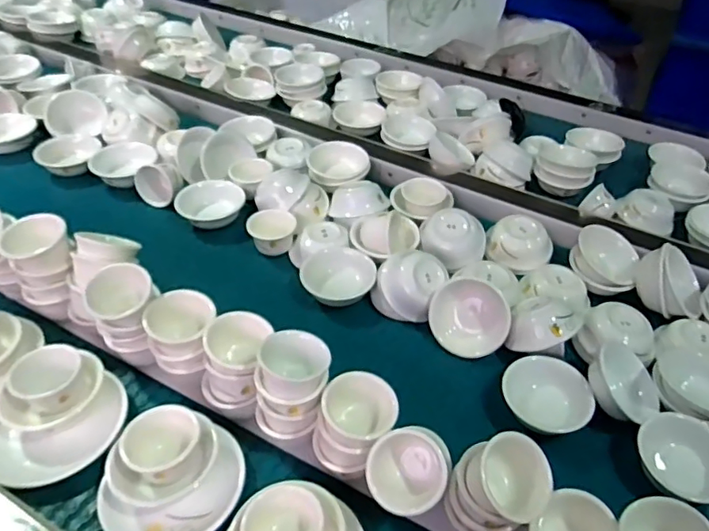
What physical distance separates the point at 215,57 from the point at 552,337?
1038mm

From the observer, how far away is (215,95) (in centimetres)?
124.3

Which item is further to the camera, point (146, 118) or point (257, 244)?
point (146, 118)

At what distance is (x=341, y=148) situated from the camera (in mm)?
1027

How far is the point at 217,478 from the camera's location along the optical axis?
0.629 metres

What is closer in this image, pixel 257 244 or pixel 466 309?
pixel 466 309

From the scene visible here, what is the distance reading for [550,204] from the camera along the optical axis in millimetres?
949

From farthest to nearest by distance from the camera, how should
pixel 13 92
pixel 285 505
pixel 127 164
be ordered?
1. pixel 13 92
2. pixel 127 164
3. pixel 285 505

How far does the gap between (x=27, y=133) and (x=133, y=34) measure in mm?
398

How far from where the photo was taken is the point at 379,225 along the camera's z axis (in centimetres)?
87.7

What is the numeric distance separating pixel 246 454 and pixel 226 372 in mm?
112

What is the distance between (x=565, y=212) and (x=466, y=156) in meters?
0.236

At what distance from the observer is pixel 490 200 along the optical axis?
38.70 inches

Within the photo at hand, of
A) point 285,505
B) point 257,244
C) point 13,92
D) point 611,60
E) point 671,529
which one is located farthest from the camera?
point 611,60

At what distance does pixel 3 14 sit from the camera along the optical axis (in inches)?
60.16

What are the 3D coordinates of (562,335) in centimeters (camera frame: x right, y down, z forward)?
(27.8, 9.4, 71.3)

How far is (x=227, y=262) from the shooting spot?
3.046 ft

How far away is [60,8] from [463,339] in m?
1.444

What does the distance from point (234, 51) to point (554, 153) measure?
33.01 inches

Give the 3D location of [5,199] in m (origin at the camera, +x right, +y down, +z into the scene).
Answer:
(-0.609, -0.117, 1.026)

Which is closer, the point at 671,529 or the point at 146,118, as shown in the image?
the point at 671,529

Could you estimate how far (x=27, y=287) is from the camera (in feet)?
2.451

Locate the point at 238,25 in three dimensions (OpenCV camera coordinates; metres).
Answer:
(-0.326, -0.683, 1.604)
